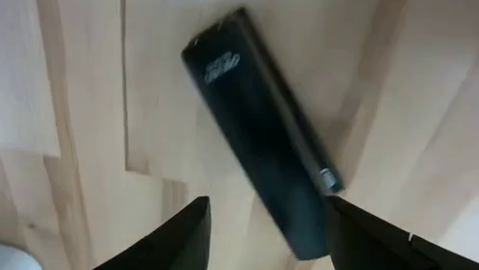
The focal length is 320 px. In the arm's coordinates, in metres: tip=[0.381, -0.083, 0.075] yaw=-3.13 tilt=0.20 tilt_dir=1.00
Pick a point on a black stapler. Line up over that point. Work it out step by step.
Black stapler: at (266, 133)
Going straight down, the gripper lands at: (277, 162)
Error right in the image: about -0.005 m
Error up in the image: about 0.012 m
Image right, in the arm's axes = (cos(yaw), sin(yaw)) = (cos(-3.13), sin(-3.13)) = (-1.000, -0.012)
Image up, in the arm's axes = (-sin(yaw), cos(yaw)) = (0.012, -1.000)
Move = error right * image right + error up * image up = -0.005 * (-1.000, -0.012) + 0.012 * (0.012, -1.000) = (0.005, -0.012) m
Goal = tip + move = (0.381, -0.083) + (0.005, -0.012) = (0.386, -0.095) m
Length of the move = sqrt(0.005^2 + (-0.012)^2) = 0.013 m
Lined up already (within 0.02 m)? 0.013 < 0.02, so yes
